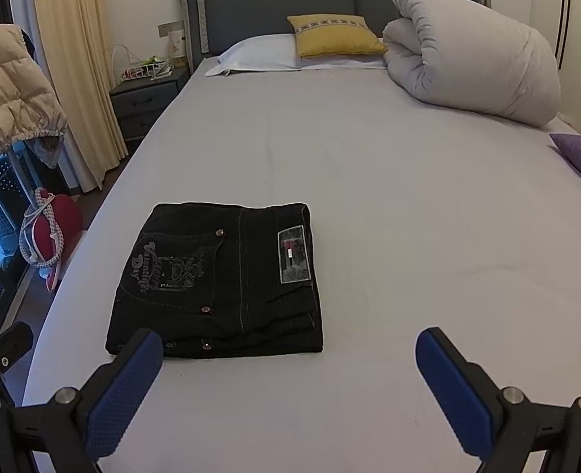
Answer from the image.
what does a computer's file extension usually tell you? it usually tells you what type of file it is, like .txt for plain text.
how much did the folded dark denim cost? i can't tell what it cost from a photo.
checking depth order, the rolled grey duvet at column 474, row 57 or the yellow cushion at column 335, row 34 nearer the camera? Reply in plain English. The rolled grey duvet is in front.
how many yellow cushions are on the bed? there's just one yellow cushion on the bed.
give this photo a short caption folded black denim on a neat bed
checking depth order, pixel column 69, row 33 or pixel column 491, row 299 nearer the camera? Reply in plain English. Pixel column 491, row 299, it seems.
